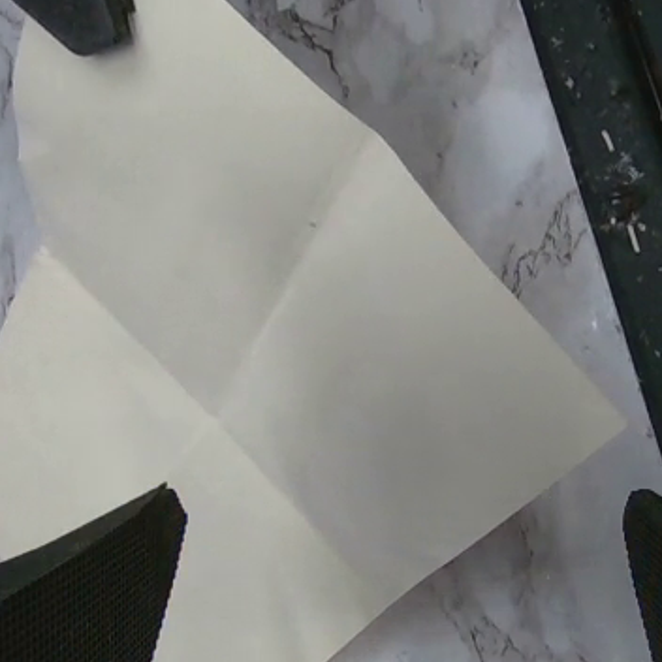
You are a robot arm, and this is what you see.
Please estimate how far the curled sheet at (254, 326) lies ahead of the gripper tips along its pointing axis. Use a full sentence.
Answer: Ignoring sideways offset, the curled sheet at (254, 326) is ahead of the fingertips along the gripper's pointing direction by 1.6 inches.
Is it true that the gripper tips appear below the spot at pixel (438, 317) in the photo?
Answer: Yes.
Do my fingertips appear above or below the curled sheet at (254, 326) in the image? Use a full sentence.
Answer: In the image, the fingertips are below the curled sheet at (254, 326).
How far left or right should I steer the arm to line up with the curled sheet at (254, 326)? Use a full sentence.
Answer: With respect to the gripper tips, the lateral displacement of the curled sheet at (254, 326) is 1.3 inches to the left.
